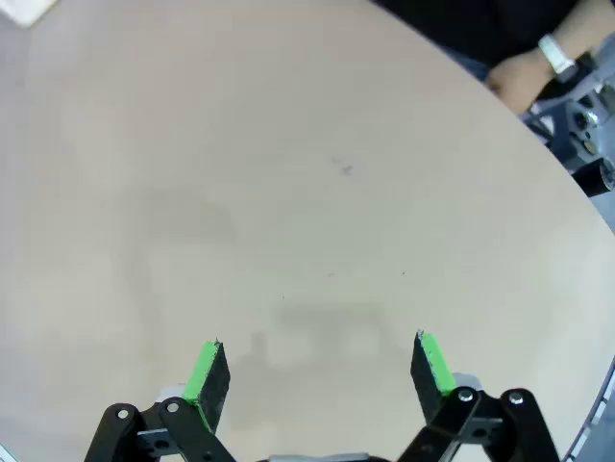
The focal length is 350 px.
Any idea how far the surface at 250,353 is from the surface at 592,388 (cm)? Digits only.
38.8

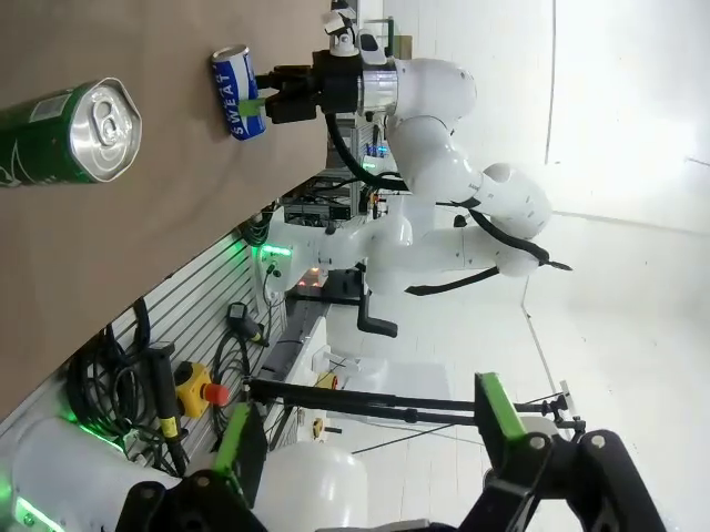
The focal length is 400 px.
Any idea how far the green can @ 67,133 is from the blue can @ 235,91 (cm)? Digits only.
38.7

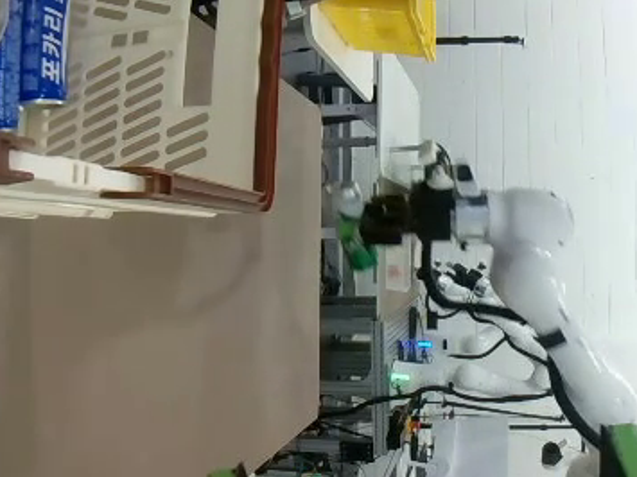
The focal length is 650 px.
Any idea how far the basket @ 140,74 is from the surface at 471,4 (cm)? Digits only.
458.0

